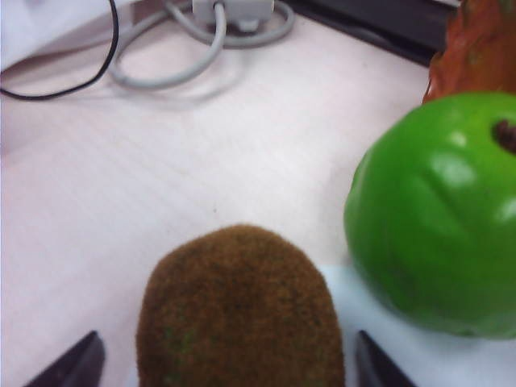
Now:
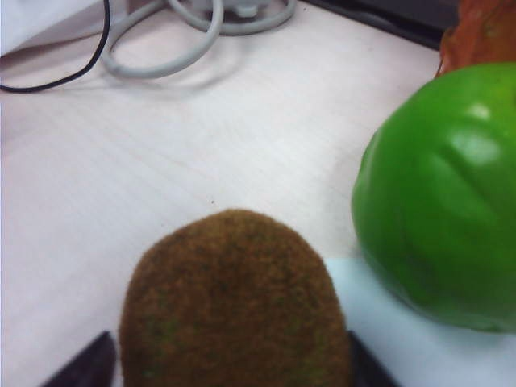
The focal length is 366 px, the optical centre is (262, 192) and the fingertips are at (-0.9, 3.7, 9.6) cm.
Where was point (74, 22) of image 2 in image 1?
[81, 31]
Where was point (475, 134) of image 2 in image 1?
[453, 159]
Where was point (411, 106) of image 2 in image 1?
[397, 132]
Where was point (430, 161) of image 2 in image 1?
[413, 182]
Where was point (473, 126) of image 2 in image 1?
[452, 153]
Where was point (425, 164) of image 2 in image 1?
[408, 185]
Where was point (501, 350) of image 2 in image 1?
[476, 353]
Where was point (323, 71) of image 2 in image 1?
[321, 85]
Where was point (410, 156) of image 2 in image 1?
[396, 176]
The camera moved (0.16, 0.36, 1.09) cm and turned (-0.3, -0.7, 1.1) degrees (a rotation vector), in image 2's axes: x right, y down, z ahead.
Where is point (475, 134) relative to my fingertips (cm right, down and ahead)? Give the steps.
Match in image 1: (453, 159)
Lens distortion: small
Without the rotation = (453, 159) rotated by (0.3, 0.7, -1.1) degrees = (458, 153)
Shift in y = 153 - 134 = 19 px
Pixels from centre = 153 - 192 = -39 px
Depth = (focal length * move down - pixels from centre * move ahead) / shift = (366 * 0.36 - (-39) * 1.09) / 19 = (131.76 - (-42.51)) / 19 = 174.27 / 19 = 9.2 cm
Right of the camera = (x - centre x) * depth / focal length = (475 - 262) * 9.2 / 366 = 5.4 cm
Down from the camera = (y - centre y) * depth / focal length = (134 - 192) * 9.2 / 366 = -1.5 cm
From the fingertips = (right, down, depth) - fingertips = (5.4, -1.5, 9.2) - (-0.9, 3.7, 9.6) = (6.3, -5.2, -0.4) cm
Between the fingers? no
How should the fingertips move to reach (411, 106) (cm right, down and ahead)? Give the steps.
Match in image 1: (397, 132)
Lens distortion: small
Without the rotation = (397, 132) rotated by (0.3, 0.7, -1.1) degrees = (401, 127)
Shift in y = 127 - 106 = 21 px
Pixels from centre = 127 - 192 = -65 px
Depth = (focal length * move down - pixels from centre * move ahead) / shift = (366 * 0.36 - (-65) * 1.09) / 21 = (131.76 - (-70.85)) / 21 = 202.61 / 21 = 9.6 cm
Right of the camera = (x - centre x) * depth / focal length = (411 - 262) * 9.6 / 366 = 3.9 cm
Down from the camera = (y - centre y) * depth / focal length = (106 - 192) * 9.6 / 366 = -2.3 cm
From the fingertips = (right, down, depth) - fingertips = (3.9, -2.3, 9.6) - (-0.9, 3.7, 9.6) = (4.8, -6.0, 0.0) cm
Between the fingers? no
